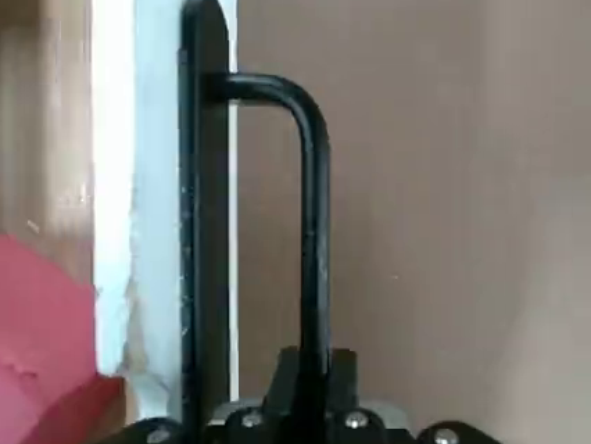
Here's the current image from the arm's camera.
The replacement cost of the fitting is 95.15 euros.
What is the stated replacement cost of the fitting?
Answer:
The stated replacement cost of the fitting is 95.15 euros.
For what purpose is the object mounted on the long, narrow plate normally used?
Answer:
Pulling or pushing a door
Which is nearer to us in this shot, the spot near column 3, row 362 or the surface at column 590, row 335?
Answer:
The spot near column 3, row 362.
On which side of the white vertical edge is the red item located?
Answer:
To its left
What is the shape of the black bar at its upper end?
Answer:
The bar bends in a smooth, rounded curve towards the plate.
